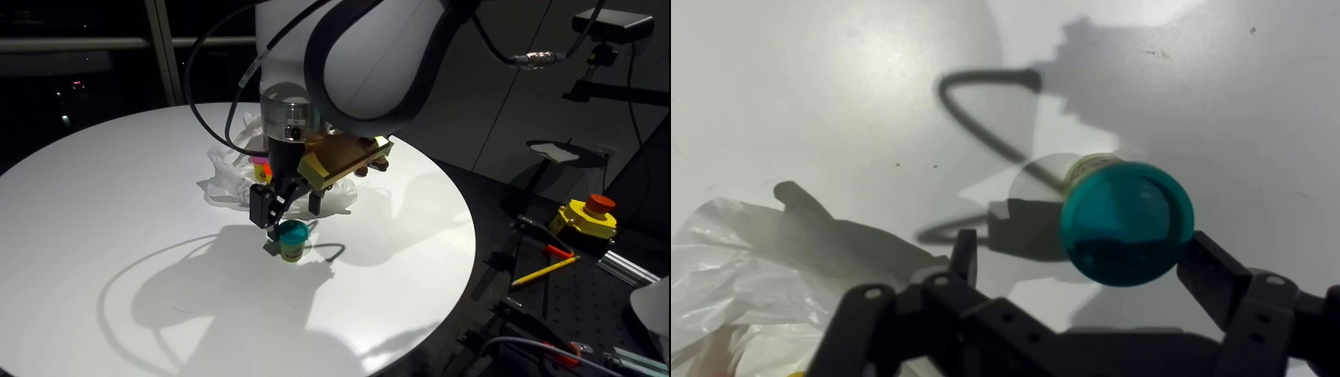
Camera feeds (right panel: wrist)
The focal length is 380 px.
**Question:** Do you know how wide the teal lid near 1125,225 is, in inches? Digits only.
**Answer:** 2.0

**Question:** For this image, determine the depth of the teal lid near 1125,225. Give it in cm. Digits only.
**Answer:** 15.0

